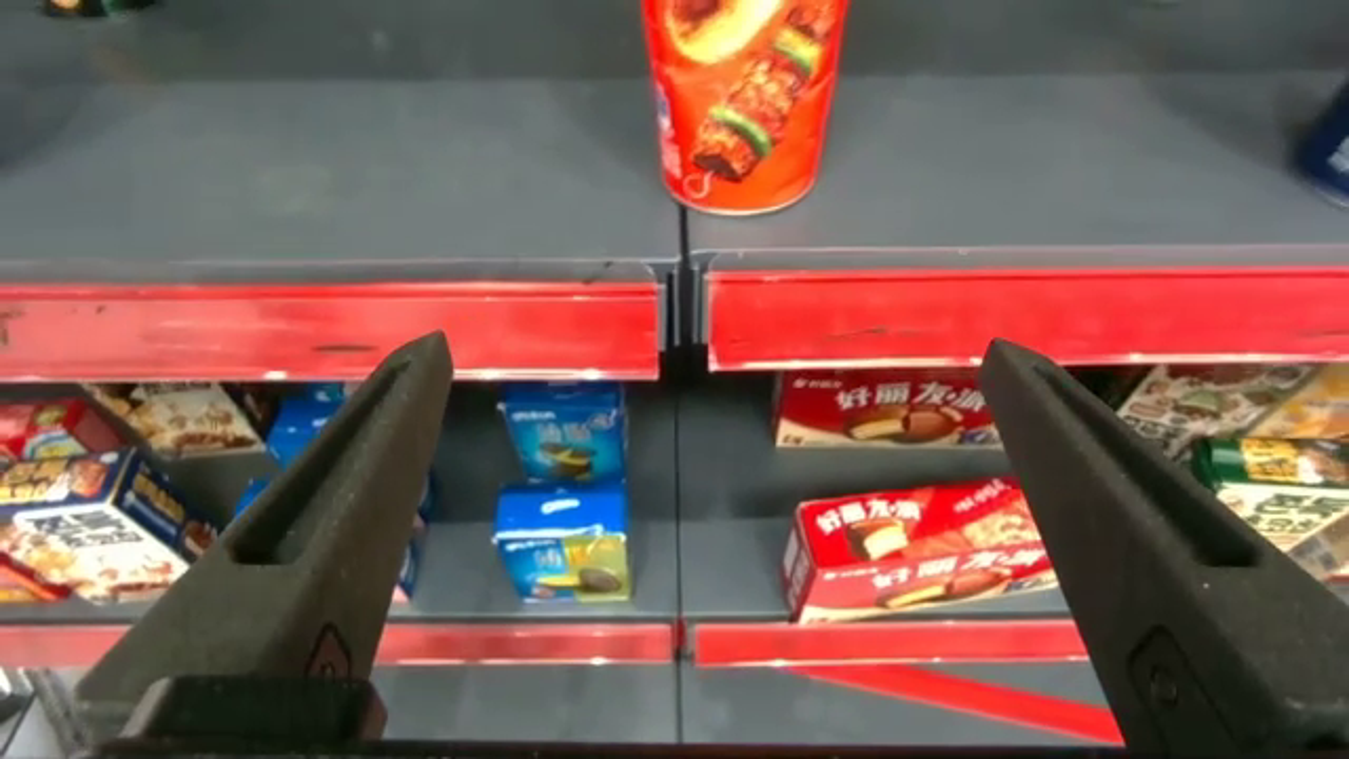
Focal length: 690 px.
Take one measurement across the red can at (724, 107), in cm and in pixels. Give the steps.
Actual size ≈ 7.1 cm
Opposite edges: (658, 107), (829, 107)
Size in the image = 829 − 658 = 171 px
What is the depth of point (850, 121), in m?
0.344
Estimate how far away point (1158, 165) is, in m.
0.315
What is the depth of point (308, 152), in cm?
32.5
